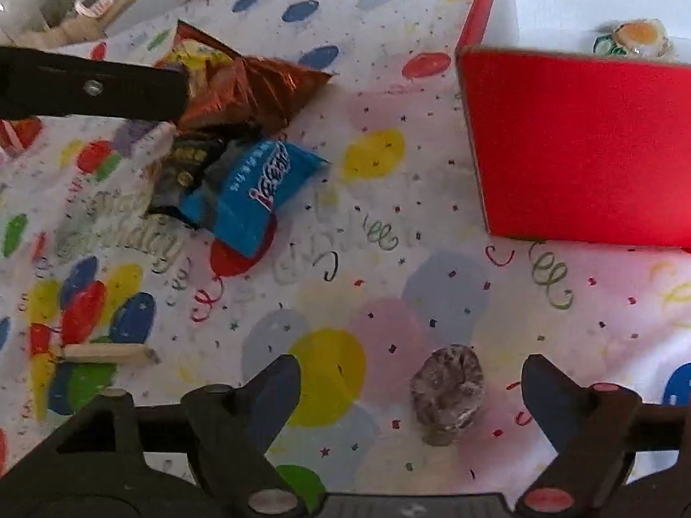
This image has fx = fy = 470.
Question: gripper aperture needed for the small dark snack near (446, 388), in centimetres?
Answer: 3.0 cm, roughly.

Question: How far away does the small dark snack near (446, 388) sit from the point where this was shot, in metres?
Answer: I'd estimate 0.179 m.

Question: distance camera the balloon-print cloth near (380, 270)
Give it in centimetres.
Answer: 23.3 cm from the camera.

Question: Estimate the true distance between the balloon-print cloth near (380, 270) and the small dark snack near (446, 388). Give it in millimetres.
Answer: Best guess: 76 mm.

